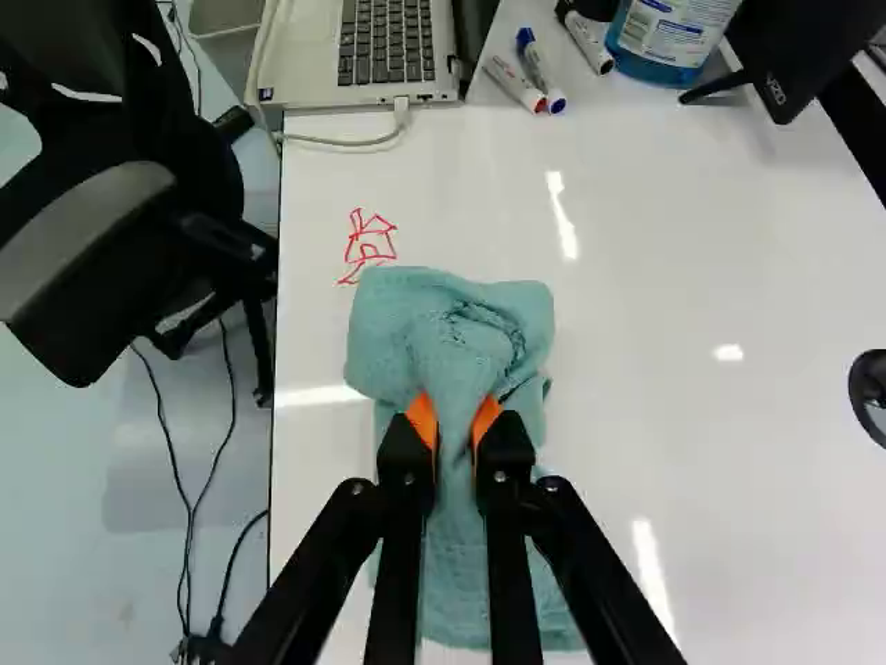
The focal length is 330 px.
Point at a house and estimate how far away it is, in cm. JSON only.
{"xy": [370, 248], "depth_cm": 29.2}
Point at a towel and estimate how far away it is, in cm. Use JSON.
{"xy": [451, 333], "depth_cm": 16.3}
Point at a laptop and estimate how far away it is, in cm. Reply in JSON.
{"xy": [395, 49], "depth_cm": 35.2}
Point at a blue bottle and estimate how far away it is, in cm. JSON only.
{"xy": [673, 35], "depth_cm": 31.4}
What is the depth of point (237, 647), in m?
0.08
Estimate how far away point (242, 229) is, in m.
0.57
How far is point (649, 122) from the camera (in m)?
0.34
